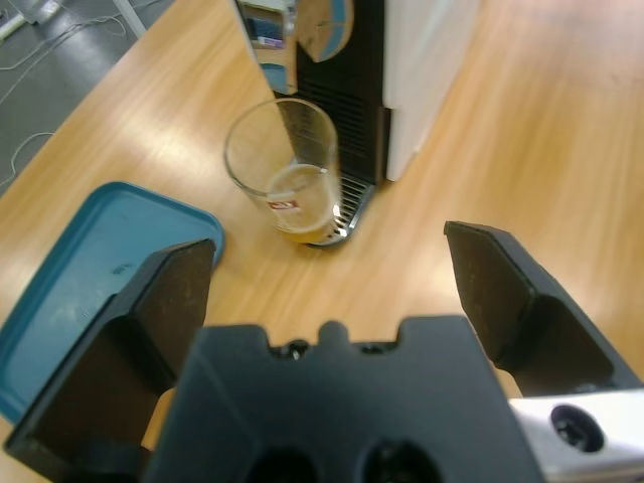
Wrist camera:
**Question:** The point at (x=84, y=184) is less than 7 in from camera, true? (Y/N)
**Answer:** N

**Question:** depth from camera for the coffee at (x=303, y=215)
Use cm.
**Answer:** Looks like 20.4 cm.

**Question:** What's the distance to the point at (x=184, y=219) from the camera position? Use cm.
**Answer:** 30.1 cm.

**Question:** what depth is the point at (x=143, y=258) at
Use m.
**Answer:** Close to 0.293 m.

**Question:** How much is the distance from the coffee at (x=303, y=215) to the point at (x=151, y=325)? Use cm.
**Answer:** It comes to 13.9 cm.

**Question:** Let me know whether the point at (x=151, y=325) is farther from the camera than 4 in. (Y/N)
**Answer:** N

